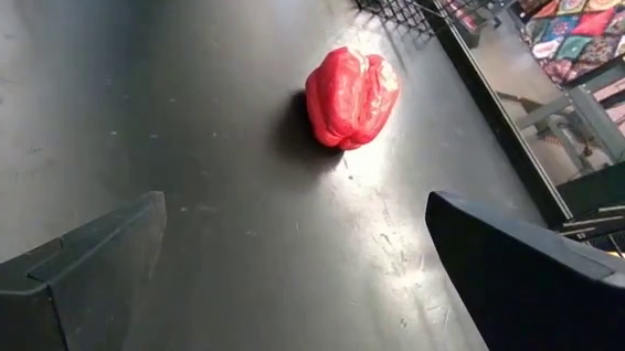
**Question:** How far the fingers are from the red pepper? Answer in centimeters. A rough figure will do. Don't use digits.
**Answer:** Eighteen centimetres

